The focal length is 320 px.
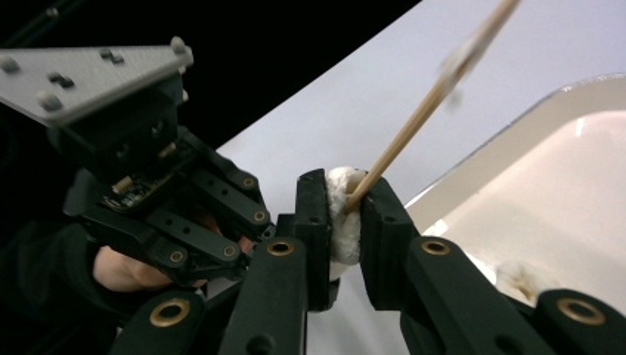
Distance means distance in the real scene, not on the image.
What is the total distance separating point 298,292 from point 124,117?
109mm

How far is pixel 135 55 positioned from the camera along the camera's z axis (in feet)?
0.423

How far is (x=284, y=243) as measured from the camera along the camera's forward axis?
7.3 centimetres

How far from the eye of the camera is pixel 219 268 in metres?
0.140

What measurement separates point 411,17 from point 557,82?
291mm

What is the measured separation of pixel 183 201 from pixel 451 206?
14.2cm

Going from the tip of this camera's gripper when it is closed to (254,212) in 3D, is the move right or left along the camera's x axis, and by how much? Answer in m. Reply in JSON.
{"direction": "left", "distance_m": 0.036}

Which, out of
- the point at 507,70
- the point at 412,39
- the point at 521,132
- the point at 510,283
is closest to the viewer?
the point at 510,283

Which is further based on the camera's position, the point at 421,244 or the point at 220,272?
the point at 220,272

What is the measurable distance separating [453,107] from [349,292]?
15.4cm

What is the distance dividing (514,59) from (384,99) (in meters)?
0.110

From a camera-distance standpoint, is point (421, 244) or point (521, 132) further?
point (521, 132)

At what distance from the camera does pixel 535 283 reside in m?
0.127

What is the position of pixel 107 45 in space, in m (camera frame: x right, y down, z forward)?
(-0.627, -0.402, 0.972)

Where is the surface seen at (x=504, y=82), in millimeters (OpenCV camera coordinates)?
(141, -70, 235)

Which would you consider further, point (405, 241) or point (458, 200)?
point (458, 200)

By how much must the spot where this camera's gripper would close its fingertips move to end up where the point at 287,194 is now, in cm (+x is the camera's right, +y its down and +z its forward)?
(-3.1, 0.9, 17.4)

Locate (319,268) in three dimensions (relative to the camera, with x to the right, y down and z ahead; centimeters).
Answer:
(0.2, 2.2, 7.7)

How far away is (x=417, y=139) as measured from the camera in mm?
241

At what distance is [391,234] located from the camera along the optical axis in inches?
3.06

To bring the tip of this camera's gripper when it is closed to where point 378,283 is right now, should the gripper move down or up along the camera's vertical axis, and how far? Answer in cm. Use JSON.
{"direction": "down", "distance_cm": 2.0}

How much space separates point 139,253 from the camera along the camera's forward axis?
14.3 centimetres

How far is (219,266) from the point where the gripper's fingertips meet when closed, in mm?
65

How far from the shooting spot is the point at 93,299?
0.216m

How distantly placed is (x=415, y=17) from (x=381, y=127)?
0.248 m

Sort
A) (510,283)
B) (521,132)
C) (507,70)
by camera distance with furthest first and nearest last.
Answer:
(507,70)
(521,132)
(510,283)

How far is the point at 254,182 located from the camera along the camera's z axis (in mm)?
166
